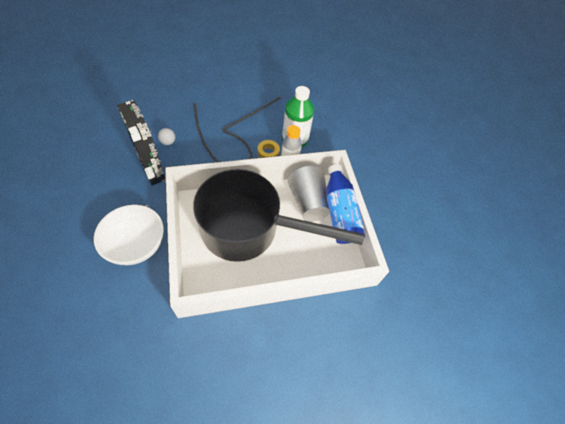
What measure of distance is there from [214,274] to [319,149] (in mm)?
418

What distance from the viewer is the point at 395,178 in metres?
0.895

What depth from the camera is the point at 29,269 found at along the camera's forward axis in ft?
2.312

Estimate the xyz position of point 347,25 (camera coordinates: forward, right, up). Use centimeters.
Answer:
(122.2, 22.1, 63.3)

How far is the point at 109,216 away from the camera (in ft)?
2.389

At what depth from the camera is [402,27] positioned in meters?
1.240

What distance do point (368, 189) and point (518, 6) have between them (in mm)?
1132

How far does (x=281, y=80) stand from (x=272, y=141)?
0.258 metres

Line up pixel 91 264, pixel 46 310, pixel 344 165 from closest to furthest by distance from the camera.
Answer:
pixel 46 310 < pixel 91 264 < pixel 344 165

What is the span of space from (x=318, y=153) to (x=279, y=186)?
0.120m

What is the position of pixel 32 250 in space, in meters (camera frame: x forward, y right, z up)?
(0.725, -0.502, -0.077)

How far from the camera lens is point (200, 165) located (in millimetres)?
774

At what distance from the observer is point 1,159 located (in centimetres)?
83.2

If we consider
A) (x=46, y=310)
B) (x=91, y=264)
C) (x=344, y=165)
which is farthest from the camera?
(x=344, y=165)

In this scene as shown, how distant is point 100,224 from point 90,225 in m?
0.070

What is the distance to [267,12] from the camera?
4.014 feet

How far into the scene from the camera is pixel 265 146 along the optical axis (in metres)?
0.902

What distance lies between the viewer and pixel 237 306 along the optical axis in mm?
688

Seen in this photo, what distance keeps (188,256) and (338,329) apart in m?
0.333

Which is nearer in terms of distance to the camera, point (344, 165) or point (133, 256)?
point (133, 256)

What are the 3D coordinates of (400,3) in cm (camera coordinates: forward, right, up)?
(132.1, 43.1, 76.5)

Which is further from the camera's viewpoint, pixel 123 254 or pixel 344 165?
pixel 344 165

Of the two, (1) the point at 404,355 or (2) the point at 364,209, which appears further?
(2) the point at 364,209
